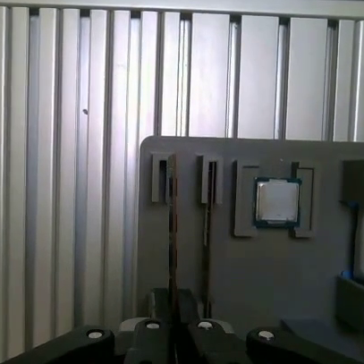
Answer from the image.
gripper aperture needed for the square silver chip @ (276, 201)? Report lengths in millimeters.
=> Around 34 mm across.
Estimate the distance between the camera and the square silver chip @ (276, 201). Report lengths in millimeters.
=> Roughly 265 mm from the viewpoint.
